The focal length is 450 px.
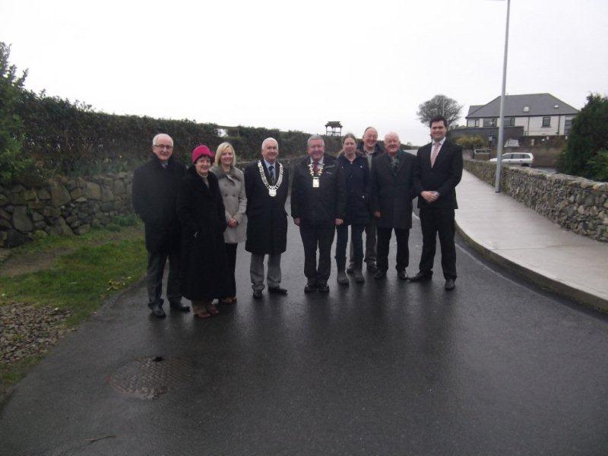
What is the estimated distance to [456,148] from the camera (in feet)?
19.8

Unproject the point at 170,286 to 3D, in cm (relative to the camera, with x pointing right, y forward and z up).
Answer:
(-159, 537, -69)

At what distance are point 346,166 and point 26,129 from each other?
19.5ft

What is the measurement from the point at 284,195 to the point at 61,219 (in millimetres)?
5114

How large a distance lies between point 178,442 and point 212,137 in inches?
525

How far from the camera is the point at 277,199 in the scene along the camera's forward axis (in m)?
5.63

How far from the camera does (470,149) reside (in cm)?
5384

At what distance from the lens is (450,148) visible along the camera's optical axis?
19.8 ft

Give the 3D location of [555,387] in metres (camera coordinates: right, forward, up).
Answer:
(1.93, 3.46, -1.22)

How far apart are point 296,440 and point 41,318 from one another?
3.64 m

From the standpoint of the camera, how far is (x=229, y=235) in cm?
544

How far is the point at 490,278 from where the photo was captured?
21.1 feet

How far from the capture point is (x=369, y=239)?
23.2 ft

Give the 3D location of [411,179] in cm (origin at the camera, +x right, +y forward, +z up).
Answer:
(151, 633, 68)

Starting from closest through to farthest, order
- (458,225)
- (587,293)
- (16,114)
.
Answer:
(587,293) < (16,114) < (458,225)

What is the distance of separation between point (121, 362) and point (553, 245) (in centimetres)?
711

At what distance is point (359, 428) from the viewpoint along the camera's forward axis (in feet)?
9.79

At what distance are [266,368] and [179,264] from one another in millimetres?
2002

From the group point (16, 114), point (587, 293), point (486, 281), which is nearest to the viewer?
point (587, 293)

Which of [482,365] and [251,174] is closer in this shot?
[482,365]

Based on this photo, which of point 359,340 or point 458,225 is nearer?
point 359,340

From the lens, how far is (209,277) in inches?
198

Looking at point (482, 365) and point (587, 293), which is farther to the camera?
point (587, 293)
